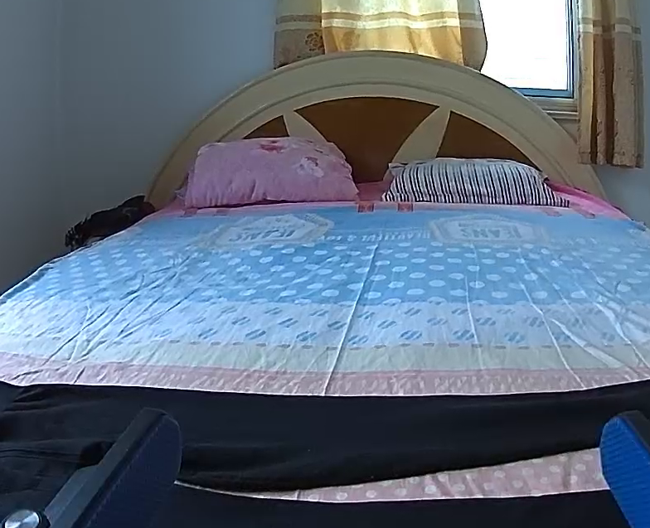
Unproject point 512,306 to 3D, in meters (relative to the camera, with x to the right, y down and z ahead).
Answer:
(0.300, 0.068, 0.781)

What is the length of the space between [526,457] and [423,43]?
74.01 inches

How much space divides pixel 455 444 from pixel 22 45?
225.2 centimetres

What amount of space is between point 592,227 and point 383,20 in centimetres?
120.2

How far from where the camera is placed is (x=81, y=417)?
20.07 inches

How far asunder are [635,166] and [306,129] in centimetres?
138.4

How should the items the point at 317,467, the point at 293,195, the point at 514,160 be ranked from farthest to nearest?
1. the point at 514,160
2. the point at 293,195
3. the point at 317,467

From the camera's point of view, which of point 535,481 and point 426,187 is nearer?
point 535,481

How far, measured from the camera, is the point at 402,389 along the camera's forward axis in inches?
22.23

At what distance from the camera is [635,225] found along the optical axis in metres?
1.317

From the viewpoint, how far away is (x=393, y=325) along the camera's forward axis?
2.410 feet

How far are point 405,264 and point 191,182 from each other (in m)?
0.984

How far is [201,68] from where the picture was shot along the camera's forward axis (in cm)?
204.0

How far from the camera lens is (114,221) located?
1920mm

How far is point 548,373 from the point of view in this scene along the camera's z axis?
0.564 meters

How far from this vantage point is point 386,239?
3.941ft

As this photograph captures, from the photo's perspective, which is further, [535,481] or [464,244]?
[464,244]

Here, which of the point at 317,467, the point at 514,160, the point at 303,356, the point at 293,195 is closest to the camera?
the point at 317,467

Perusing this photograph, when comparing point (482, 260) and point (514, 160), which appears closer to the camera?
point (482, 260)

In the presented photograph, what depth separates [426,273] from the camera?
3.131 ft

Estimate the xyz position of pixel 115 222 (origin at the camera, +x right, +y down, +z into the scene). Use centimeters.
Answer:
(-84.3, -16.4, 192.6)

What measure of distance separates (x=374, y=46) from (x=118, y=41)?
3.783ft

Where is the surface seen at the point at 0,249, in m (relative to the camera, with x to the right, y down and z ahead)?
(-1.310, -0.061, 1.749)
